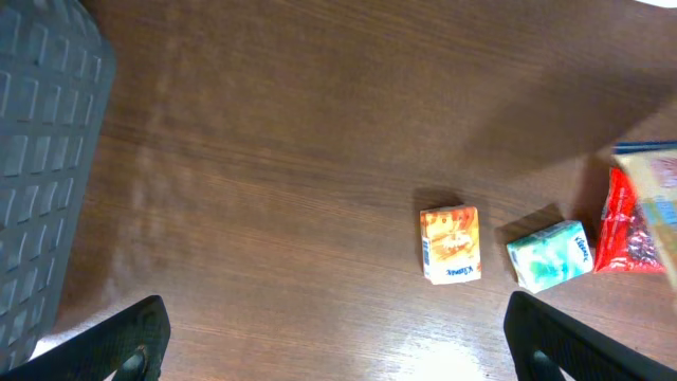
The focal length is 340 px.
Comparing distances from the fingertips to the packet located at (450,223) and to the red bag located at (626,249), the shorter one belongs to the packet.
